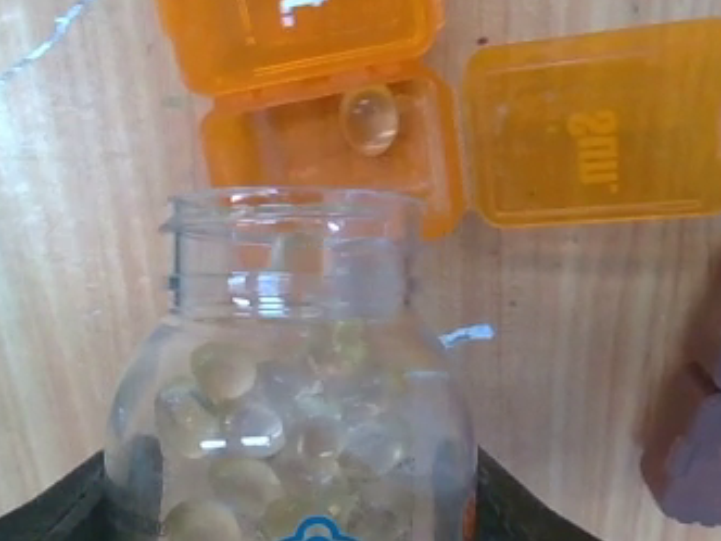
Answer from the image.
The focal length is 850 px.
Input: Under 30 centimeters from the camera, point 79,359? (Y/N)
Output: Y
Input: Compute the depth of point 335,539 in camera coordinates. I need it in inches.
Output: About 3.7 inches.
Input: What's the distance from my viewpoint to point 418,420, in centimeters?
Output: Maybe 10.2 centimeters.
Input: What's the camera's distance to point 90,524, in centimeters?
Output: Around 10.4 centimeters.
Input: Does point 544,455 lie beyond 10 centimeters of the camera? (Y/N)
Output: Y
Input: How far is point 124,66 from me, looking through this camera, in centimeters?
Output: Looks like 14.8 centimeters.
